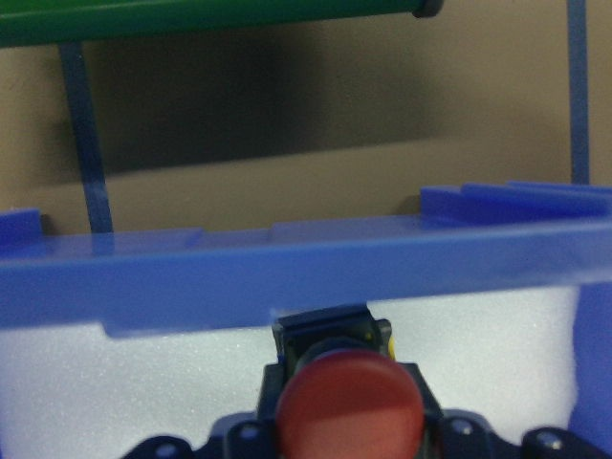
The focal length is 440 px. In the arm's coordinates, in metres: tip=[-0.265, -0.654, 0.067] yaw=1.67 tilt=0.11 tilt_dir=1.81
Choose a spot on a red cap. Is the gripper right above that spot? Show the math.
Red cap: pixel (349, 407)
Spot straight below the gripper: (340, 389)
Error right in the picture ≈ -0.006 m (measured parallel to the ground, though from here the point appears right of the landing spot)
Error up in the picture ≈ 0.015 m (measured parallel to the ground, though from here the point appears below the landing spot)
Picture right, in the arm's axes = (cos(yaw), sin(yaw)) = (cos(1.67), sin(1.67)) = (-0.099, 0.995)
Picture up, in the arm's axes = (-sin(yaw), cos(yaw)) = (-0.995, -0.099)
Move = error right · picture right + error up · picture up = -0.006 · (-0.099, 0.995) + 0.015 · (-0.995, -0.099) = (-0.014, -0.007) m
Target = tip + move = (-0.265, -0.654) + (-0.014, -0.007) = (-0.279, -0.661) m
Length of the move = √((-0.014)² + (-0.007)²) = 0.016 m
Lined up (within 0.02 m)? 0.016 < 0.02, so yes
